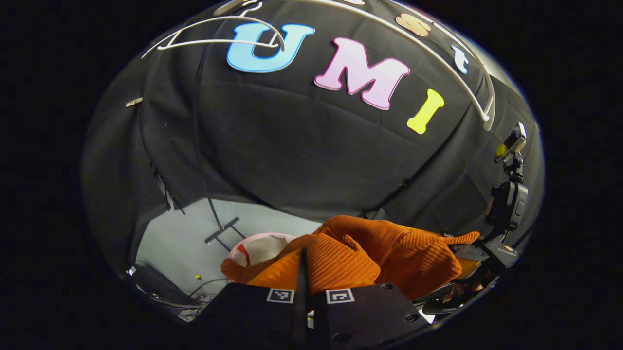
Prompt: how far between the spot at pixel 337,107 and the spot at pixel 253,173
Measure in cm.
Response: 57.7 cm

Prompt: quick check: the spot at pixel 337,107 or the spot at pixel 354,186 closer to cam?
Response: the spot at pixel 337,107

Prompt: Please report the distance between the lens and the spot at pixel 253,173. Measure in cm.
Response: 82.2 cm

Prompt: Tell me if the spot at pixel 229,247 is beyond 200 cm from the camera. Return a boolean.
Response: false

Prompt: Looking at this photo, what's the depth of the spot at pixel 404,116, in cm?
Response: 55.0 cm

Prompt: the spot at pixel 205,112 vs the spot at pixel 285,208, which is further away
Response: the spot at pixel 285,208

